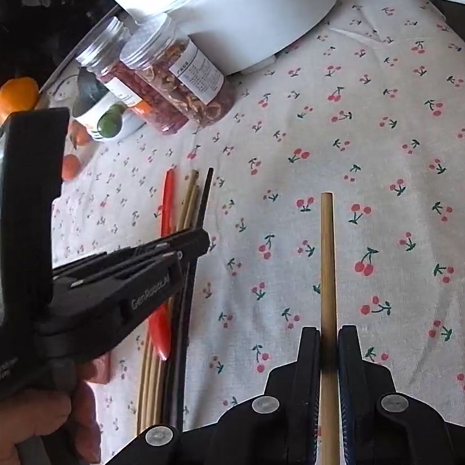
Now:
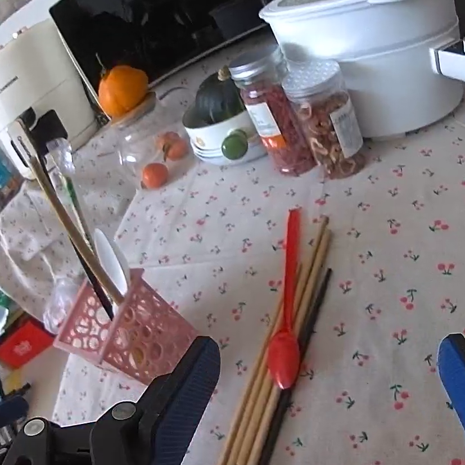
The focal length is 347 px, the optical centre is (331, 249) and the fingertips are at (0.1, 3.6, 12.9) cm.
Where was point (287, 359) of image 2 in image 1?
[162, 332]
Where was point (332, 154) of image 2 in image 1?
[191, 105]
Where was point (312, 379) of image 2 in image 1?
[189, 347]
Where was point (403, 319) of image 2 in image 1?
[261, 270]
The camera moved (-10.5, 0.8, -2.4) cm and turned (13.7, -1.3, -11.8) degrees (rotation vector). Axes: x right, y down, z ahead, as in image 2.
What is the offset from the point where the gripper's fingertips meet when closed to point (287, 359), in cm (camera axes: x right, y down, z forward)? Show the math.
In image 1: (162, 332)
Lens distortion: too large to triangulate
Depth ≈ 23.9 cm
Right of the camera ≈ -3.1 cm
Down from the camera ≈ 7.9 cm
From the fingertips = (right, down, depth) - fingertips = (-3.1, 7.9, 23.9) - (0.1, 3.6, 12.9) = (-3.2, 4.3, 11.0) cm
Between the fingers? no
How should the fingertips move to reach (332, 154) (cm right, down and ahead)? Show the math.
In image 1: (191, 105)
Lens distortion: too large to triangulate
Depth ≈ 35.1 cm
Right of the camera ≈ 0.1 cm
Down from the camera ≈ -9.8 cm
From the fingertips = (right, down, depth) - fingertips = (0.1, -9.8, 35.1) - (0.1, 3.6, 12.9) = (0.0, -13.4, 22.2) cm
Between the fingers? no
